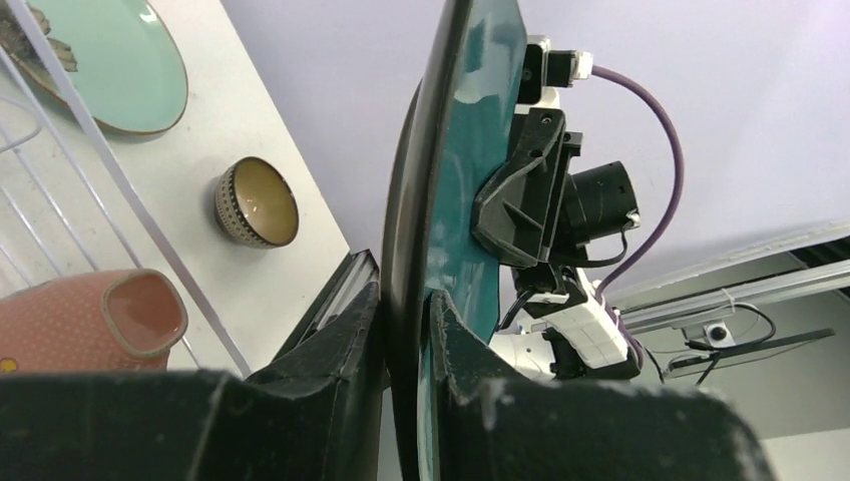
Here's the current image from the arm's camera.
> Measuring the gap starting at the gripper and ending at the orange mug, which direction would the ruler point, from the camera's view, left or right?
Left
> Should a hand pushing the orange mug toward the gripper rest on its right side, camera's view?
No
